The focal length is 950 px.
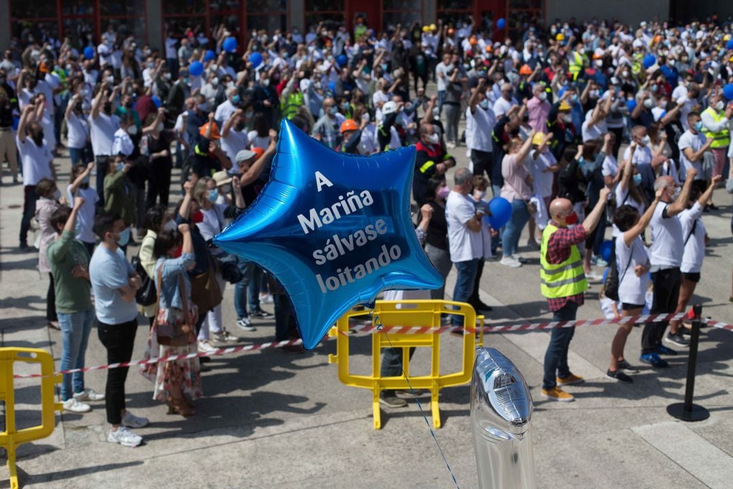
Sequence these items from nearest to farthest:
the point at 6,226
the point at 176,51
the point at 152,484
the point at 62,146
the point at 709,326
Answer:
the point at 152,484 < the point at 709,326 < the point at 6,226 < the point at 62,146 < the point at 176,51

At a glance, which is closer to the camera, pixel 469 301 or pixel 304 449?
pixel 304 449

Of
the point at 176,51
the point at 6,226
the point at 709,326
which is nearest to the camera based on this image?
the point at 709,326

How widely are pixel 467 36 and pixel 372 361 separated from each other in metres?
24.4

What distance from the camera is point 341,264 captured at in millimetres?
5008

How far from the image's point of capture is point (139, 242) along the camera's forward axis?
500 inches

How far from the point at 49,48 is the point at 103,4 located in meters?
6.87

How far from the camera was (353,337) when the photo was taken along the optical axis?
942 cm

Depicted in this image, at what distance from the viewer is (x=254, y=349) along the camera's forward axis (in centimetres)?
888

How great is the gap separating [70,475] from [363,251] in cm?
310

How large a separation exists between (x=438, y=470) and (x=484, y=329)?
2.08 metres

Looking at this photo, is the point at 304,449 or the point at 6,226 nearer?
the point at 304,449

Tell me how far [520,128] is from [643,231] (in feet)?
19.9

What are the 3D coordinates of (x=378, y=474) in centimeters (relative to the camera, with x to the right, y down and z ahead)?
(8, 161, 667)

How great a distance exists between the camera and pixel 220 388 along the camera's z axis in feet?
26.9

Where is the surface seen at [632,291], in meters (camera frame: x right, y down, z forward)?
(2.26, 0.40, 8.09)

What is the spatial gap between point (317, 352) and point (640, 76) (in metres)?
16.5

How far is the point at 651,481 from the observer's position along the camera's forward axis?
257 inches

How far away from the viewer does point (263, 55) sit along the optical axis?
939 inches

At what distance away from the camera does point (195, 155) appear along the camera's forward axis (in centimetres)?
1219

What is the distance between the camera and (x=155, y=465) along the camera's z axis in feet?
22.4

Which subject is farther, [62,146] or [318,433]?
[62,146]

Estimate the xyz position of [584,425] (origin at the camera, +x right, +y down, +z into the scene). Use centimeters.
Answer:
(169, 141, 739)
